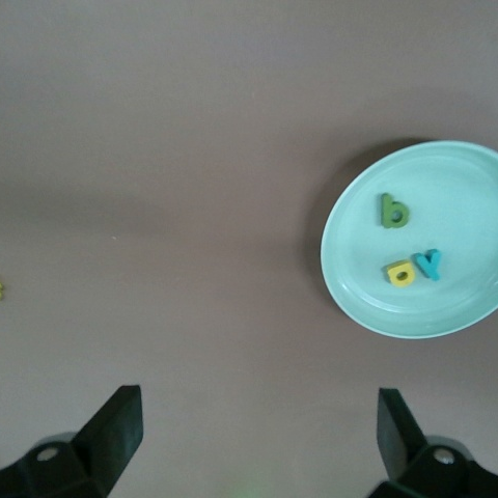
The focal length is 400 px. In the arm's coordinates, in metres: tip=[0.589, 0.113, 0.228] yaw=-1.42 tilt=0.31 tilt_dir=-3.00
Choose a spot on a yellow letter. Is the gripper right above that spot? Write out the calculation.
Yellow letter: at (403, 275)
Going straight down, the gripper lands at: (275, 211)
Gap right in the image ≈ 0.126 m
Gap up in the image ≈ -0.068 m
Image right, in the arm's axes = (cos(yaw), sin(yaw)) = (cos(-1.42), sin(-1.42)) = (0.150, -0.989)
Image up, in the arm's axes = (-sin(yaw), cos(yaw)) = (0.989, 0.150)
Move = gap right · image right + gap up · image up = 0.126 · (0.150, -0.989) + (-0.068) · (0.989, 0.150) = (-0.048, -0.135) m
Goal = tip + move = (0.589, 0.113) + (-0.048, -0.135) = (0.541, -0.022) m
Distance to move = √((-0.048)² + (-0.135)²) = 0.143 m
Lined up (within 0.02 m)? 0.143 ≥ 0.02, so no
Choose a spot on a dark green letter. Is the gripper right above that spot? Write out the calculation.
Dark green letter: at (393, 212)
Going straight down, the gripper lands at: (275, 211)
Gap right in the image ≈ 0.109 m
Gap up in the image ≈ 0.000 m
Image right, in the arm's axes = (cos(yaw), sin(yaw)) = (cos(-1.42), sin(-1.42)) = (0.150, -0.989)
Image up, in the arm's axes = (-sin(yaw), cos(yaw)) = (0.989, 0.150)
Move = gap right · image right + gap up · image up = 0.109 · (0.150, -0.989) + 0.000 · (0.989, 0.150) = (0.016, -0.108) m
Goal = tip + move = (0.589, 0.113) + (0.016, -0.108) = (0.605, 0.005) m
Distance to move = √(0.016² + (-0.108)²) = 0.109 m
Lined up (within 0.02 m)? 0.109 ≥ 0.02, so no
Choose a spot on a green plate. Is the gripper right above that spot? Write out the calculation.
Green plate: at (496, 182)
Going straight down, the gripper lands at: (275, 211)
Gap right in the image ≈ 0.196 m
Gap up in the image ≈ 0.030 m
Image right, in the arm's axes = (cos(yaw), sin(yaw)) = (cos(-1.42), sin(-1.42)) = (0.150, -0.989)
Image up, in the arm's axes = (-sin(yaw), cos(yaw)) = (0.989, 0.150)
Move = gap right · image right + gap up · image up = 0.196 · (0.150, -0.989) + 0.030 · (0.989, 0.150) = (0.059, -0.189) m
Goal = tip + move = (0.589, 0.113) + (0.059, -0.189) = (0.648, -0.076) m
Distance to move = √(0.059² + (-0.189)²) = 0.198 m
Lined up (within 0.02 m)? 0.198 ≥ 0.02, so no
